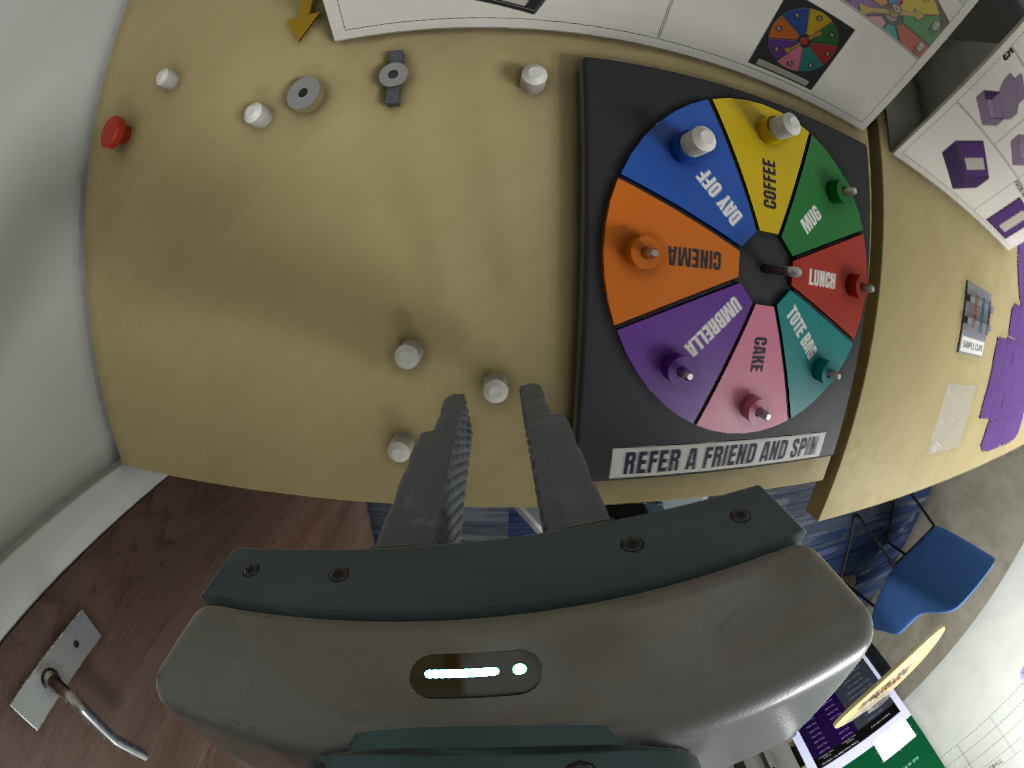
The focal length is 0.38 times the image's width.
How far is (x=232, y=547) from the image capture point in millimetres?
475

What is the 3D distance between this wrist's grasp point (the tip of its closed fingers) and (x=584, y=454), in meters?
0.076

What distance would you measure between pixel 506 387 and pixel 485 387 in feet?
0.041

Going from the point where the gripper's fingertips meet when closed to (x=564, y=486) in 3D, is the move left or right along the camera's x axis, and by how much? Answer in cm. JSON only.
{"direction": "right", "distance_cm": 2.4}

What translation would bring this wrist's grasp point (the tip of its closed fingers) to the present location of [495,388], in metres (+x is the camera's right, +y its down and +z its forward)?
(-0.001, -0.011, 0.025)

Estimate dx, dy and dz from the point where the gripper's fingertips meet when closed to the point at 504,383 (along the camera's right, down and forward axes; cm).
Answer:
(0.4, -1.4, 2.7)

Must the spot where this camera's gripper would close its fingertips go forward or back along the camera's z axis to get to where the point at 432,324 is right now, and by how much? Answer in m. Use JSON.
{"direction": "forward", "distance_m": 0.029}

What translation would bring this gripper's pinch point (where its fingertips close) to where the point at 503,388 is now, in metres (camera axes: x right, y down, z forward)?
(0.004, -0.011, 0.026)

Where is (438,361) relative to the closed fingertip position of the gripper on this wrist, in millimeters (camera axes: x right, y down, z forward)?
(-38, -28, 37)

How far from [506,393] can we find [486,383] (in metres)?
0.013

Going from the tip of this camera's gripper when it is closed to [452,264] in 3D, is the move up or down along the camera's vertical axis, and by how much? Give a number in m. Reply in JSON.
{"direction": "up", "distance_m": 0.086}

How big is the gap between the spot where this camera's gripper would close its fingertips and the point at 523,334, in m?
0.058

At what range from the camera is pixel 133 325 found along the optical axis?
0.724 feet

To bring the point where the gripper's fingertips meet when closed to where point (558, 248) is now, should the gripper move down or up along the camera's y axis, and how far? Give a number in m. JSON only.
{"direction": "up", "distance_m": 0.096}

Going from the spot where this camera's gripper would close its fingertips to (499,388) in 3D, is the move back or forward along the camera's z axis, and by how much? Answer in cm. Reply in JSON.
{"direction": "forward", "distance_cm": 2.5}

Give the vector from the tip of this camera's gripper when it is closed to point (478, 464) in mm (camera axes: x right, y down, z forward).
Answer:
(-15, 42, 60)

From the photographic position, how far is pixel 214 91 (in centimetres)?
17.2

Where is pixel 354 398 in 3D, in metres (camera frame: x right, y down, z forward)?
(-0.106, 0.010, 0.249)

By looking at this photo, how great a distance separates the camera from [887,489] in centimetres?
31.3

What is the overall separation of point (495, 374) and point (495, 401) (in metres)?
0.018
